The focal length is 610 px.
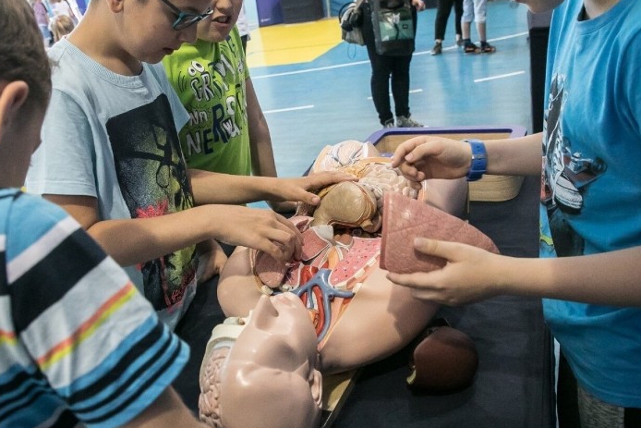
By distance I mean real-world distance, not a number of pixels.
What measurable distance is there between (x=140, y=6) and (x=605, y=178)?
802mm

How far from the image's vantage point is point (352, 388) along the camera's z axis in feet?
3.58

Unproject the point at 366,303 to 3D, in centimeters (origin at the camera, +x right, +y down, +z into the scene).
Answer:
(8, 16, 111)

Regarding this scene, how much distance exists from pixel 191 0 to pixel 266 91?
15.3ft

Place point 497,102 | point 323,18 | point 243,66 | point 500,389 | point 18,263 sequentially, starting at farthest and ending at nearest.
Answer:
1. point 323,18
2. point 497,102
3. point 243,66
4. point 500,389
5. point 18,263

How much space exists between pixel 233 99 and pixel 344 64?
488 centimetres

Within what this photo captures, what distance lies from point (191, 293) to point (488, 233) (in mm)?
827

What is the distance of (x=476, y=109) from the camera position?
13.4ft

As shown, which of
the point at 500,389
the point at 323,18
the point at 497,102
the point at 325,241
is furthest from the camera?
the point at 323,18

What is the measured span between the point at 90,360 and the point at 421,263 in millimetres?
572

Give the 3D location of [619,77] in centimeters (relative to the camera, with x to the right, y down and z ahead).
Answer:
(36, -16, 75)

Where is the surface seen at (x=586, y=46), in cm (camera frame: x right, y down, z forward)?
(36, -23, 84)

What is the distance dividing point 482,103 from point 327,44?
391cm

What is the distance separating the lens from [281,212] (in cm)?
185

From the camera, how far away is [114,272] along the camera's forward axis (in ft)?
1.64

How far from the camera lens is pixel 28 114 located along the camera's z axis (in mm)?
542

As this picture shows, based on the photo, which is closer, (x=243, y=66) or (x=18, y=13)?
(x=18, y=13)

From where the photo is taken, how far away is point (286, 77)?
6.19m

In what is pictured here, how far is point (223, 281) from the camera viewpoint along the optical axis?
49.1 inches

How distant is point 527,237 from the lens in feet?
5.37

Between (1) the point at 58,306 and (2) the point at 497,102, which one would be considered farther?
(2) the point at 497,102

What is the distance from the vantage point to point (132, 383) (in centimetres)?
49

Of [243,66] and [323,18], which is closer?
[243,66]
